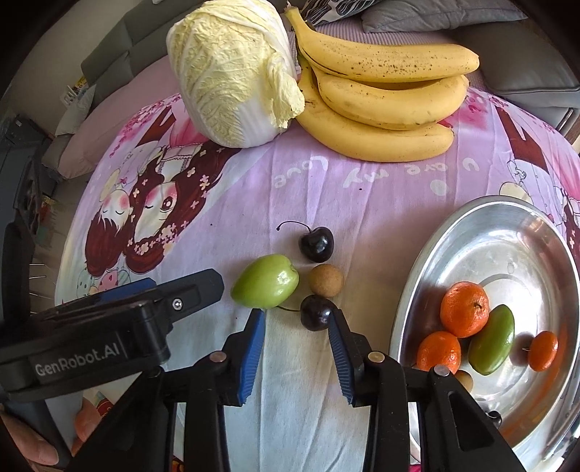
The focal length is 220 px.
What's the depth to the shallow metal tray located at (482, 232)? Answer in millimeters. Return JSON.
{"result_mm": 142}

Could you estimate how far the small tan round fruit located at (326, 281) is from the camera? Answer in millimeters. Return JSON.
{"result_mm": 159}

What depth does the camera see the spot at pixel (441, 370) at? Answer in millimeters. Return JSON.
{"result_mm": 64}

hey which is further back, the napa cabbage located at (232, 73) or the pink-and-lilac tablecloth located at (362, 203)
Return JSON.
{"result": "pink-and-lilac tablecloth"}

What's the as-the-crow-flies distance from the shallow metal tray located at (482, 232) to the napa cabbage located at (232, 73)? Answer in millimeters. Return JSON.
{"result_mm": 238}

